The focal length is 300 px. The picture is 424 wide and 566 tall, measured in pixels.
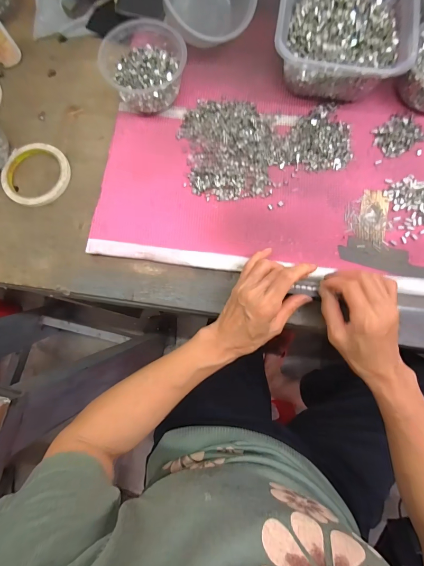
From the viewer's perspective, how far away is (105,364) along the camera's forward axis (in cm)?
71.1

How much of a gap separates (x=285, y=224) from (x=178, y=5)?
36.3 cm

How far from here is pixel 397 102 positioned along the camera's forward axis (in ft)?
1.398

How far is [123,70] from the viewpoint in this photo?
1.374 ft

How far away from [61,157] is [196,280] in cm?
27.5

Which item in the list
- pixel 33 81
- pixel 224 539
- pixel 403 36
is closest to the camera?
pixel 224 539

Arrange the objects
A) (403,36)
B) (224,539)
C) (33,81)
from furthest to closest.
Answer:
1. (33,81)
2. (403,36)
3. (224,539)

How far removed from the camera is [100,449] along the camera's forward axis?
1.059ft

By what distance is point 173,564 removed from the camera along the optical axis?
205 millimetres

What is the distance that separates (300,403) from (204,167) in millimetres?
628

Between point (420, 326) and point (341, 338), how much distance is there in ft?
0.432

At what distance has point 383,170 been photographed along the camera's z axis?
0.410 metres

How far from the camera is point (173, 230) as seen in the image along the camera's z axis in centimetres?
41.5

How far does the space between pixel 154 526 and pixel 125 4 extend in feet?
2.204

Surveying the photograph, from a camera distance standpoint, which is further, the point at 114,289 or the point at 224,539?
the point at 114,289

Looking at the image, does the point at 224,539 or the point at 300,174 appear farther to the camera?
the point at 300,174

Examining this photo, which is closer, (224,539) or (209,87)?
(224,539)

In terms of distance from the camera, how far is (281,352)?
982 mm

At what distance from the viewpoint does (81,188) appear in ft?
1.412

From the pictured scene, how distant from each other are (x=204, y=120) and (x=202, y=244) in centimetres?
18.6

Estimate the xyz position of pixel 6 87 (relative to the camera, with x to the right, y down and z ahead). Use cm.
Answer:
(-33.0, -31.4, 47.4)

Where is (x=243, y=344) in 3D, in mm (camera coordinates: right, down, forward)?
(37, 72, 344)

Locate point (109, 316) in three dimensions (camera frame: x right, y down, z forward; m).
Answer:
(-0.372, 0.120, 1.070)
